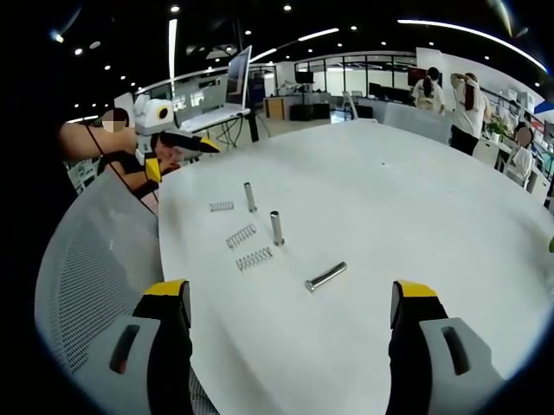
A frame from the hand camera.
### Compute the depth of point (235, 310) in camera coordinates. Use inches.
7.4 in, roughly.

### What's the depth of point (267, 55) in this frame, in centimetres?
About 442.3 cm.

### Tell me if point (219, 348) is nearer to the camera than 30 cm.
yes

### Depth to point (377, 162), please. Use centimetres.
It's about 49.3 cm away.

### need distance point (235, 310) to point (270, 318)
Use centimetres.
They're about 4.4 cm apart.

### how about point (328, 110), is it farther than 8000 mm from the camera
no

